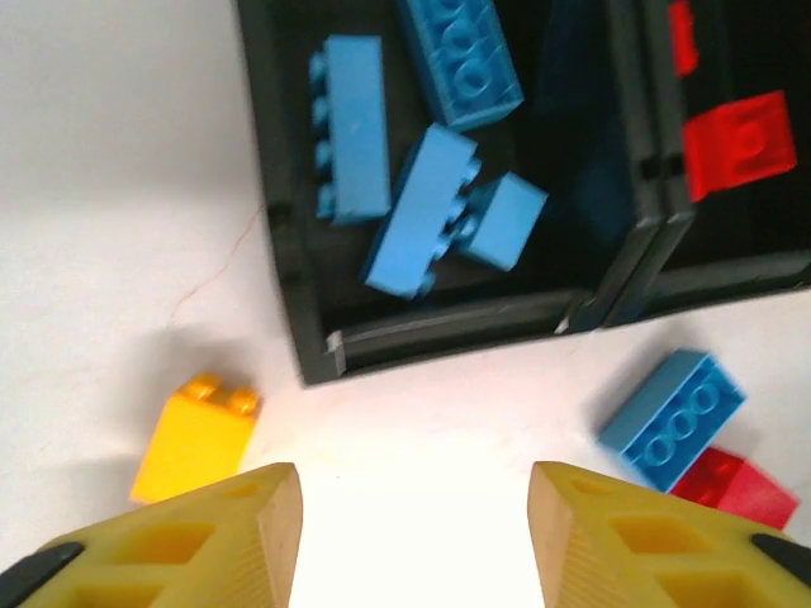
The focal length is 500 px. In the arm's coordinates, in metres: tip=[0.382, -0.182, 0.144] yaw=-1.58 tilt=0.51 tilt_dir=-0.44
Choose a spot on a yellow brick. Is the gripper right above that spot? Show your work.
Yellow brick: at (197, 437)
Going straight down, the gripper lands at: (349, 388)
Offset right in the picture ≈ -0.056 m
Offset up in the picture ≈ -0.010 m
Picture right, in the arm's axes = (cos(yaw), sin(yaw)) = (cos(-1.58), sin(-1.58)) = (-0.009, -1.000)
Picture up, in the arm's axes = (-sin(yaw), cos(yaw)) = (1.000, -0.009)
Move = offset right · picture right + offset up · picture up = -0.056 · (-0.009, -1.000) + (-0.010) · (1.000, -0.009) = (-0.009, 0.056) m
Goal = tip + move = (0.382, -0.182) + (-0.009, 0.056) = (0.373, -0.126) m
Length of the move = √((-0.009)² + 0.056²) = 0.057 m
Lined up (within 0.02 m)? 0.057 ≥ 0.02, so no
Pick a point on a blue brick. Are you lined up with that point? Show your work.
Blue brick: at (672, 418)
Going straight down, the gripper lands at: (349, 388)
Offset right in the picture ≈ 0.143 m
Offset up in the picture ≈ -0.019 m
Picture right, in the arm's axes = (cos(yaw), sin(yaw)) = (cos(-1.58), sin(-1.58)) = (-0.009, -1.000)
Picture up, in the arm's axes = (-sin(yaw), cos(yaw)) = (1.000, -0.009)
Move = offset right · picture right + offset up · picture up = 0.143 · (-0.009, -1.000) + (-0.019) · (1.000, -0.009) = (-0.020, -0.143) m
Goal = tip + move = (0.382, -0.182) + (-0.020, -0.143) = (0.362, -0.325) m
Length of the move = √((-0.020)² + (-0.143)²) = 0.144 m
Lined up (within 0.02 m)? 0.144 ≥ 0.02, so no
